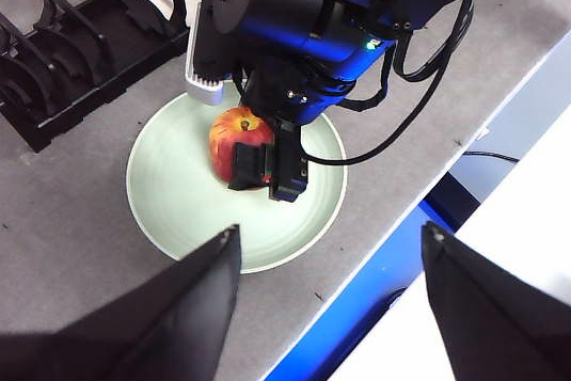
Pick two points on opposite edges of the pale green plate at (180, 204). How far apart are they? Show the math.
Real span ≈ 19.2 cm
Opposite edges: (143, 130), (308, 248)
Span in the image = √((308 − 143)² + (248 − 130)²) = 203 px
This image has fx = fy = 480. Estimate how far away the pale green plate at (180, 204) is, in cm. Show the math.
Depth = focal length × real span / span in the image = 480 × 19.2 / 203 = 45.4 cm
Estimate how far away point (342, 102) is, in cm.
39.3
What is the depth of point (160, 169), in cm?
45.9
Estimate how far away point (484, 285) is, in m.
0.094
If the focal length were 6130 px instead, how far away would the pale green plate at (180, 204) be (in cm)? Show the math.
Depth = focal length × real span / span in the image = 6130 × 19.2 / 203 = 579.8 cm
